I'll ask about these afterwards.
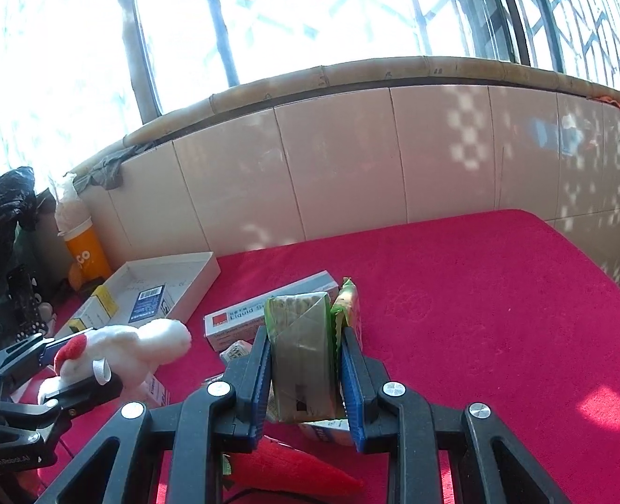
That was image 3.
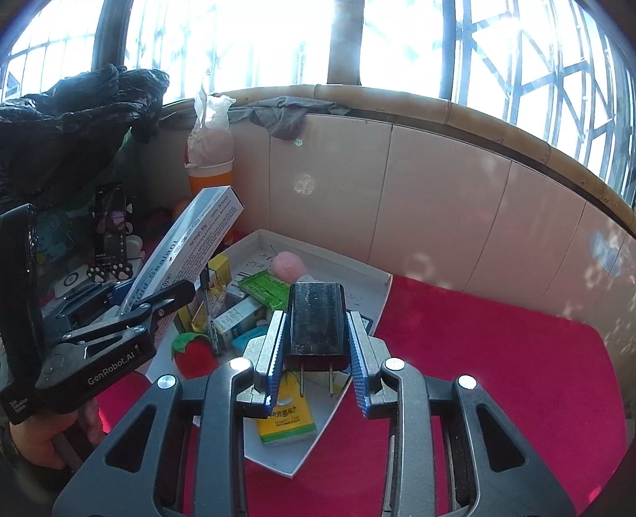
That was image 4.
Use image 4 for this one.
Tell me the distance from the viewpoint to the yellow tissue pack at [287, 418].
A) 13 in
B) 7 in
B
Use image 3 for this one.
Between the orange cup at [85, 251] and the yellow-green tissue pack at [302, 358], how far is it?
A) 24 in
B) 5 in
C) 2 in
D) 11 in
A
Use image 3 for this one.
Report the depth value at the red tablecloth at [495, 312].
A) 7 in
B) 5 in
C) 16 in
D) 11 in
D
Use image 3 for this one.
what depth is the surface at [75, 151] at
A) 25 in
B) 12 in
A
